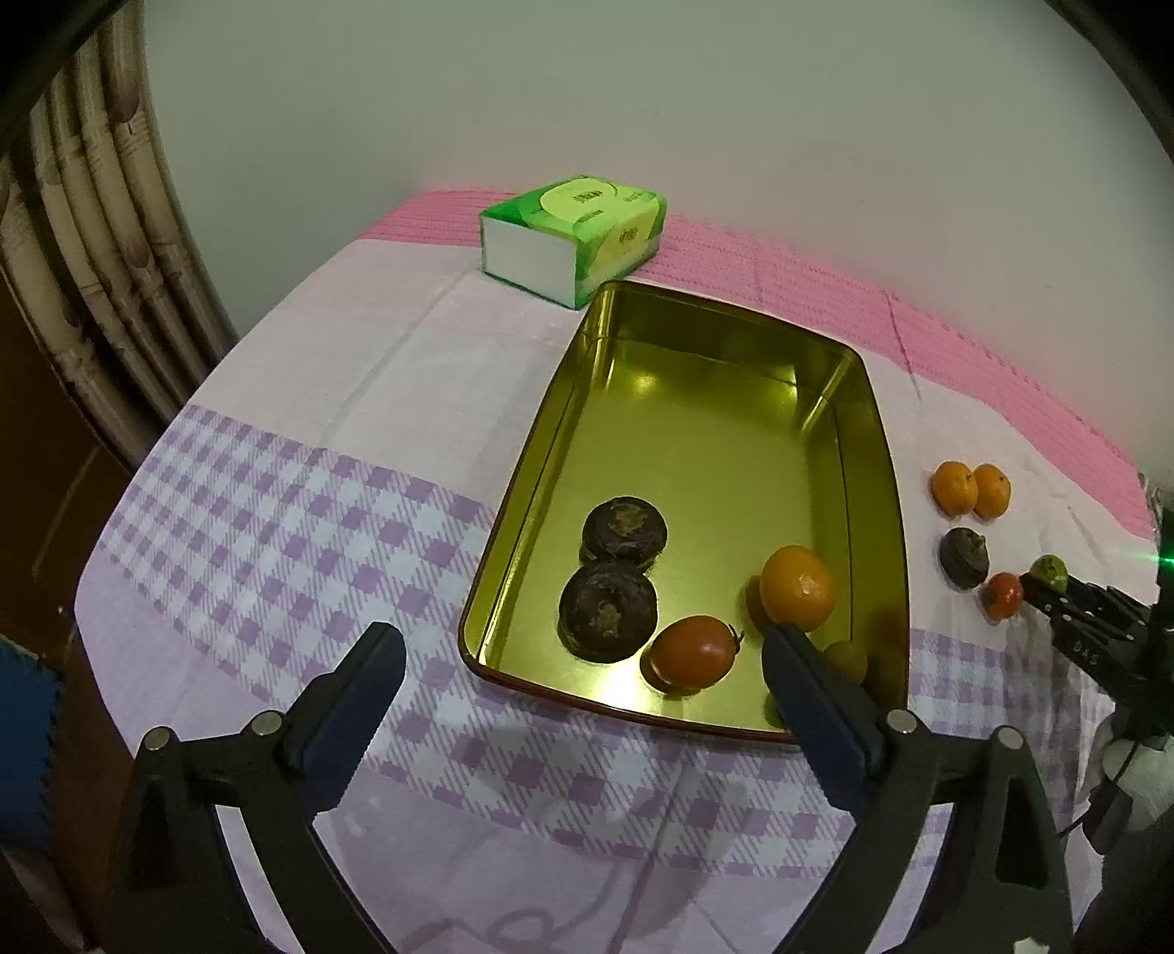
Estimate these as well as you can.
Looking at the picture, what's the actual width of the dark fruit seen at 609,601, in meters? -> around 0.039m
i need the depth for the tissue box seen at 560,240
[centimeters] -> around 27.4cm
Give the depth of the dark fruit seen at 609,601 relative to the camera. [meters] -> around 0.175m
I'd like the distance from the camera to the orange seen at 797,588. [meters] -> around 0.179m
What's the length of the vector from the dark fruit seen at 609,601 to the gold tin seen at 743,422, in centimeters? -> around 15.4cm
